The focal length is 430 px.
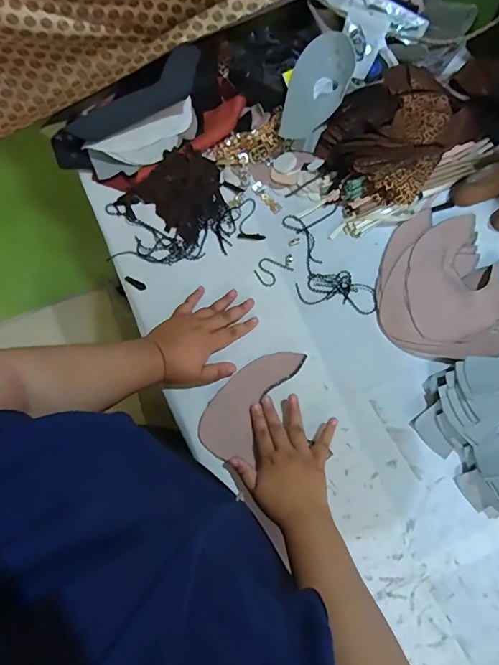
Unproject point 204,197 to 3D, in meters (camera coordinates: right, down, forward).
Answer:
(-0.070, -0.212, 0.674)

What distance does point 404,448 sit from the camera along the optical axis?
588 millimetres

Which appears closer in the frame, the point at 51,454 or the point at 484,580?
the point at 51,454

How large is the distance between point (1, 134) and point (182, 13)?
37.4 cm

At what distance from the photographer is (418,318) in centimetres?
62.1

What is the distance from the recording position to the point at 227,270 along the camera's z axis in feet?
2.15

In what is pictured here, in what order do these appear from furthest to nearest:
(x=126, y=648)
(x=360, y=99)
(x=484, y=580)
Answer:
(x=360, y=99) → (x=484, y=580) → (x=126, y=648)

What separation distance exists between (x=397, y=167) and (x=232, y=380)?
1.279ft

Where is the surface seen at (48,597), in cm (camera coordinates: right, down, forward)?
(-9.2, 12.1, 20.0)

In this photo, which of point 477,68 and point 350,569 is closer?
point 350,569

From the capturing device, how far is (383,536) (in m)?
0.56

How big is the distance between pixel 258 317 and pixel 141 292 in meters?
0.18

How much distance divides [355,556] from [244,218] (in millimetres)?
507

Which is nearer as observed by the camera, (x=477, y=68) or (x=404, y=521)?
(x=404, y=521)

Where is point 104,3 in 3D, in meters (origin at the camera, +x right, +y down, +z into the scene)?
(-0.220, -0.502, 0.658)

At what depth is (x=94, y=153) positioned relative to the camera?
2.241 ft

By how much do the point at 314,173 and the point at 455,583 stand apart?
61.0 cm

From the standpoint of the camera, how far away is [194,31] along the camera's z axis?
69.1 centimetres

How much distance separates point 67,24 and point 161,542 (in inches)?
29.72

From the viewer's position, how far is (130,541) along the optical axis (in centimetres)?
24.8

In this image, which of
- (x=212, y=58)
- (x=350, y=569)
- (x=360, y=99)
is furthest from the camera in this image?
(x=212, y=58)

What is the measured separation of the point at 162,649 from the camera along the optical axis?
212 mm

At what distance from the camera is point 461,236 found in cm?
64.4
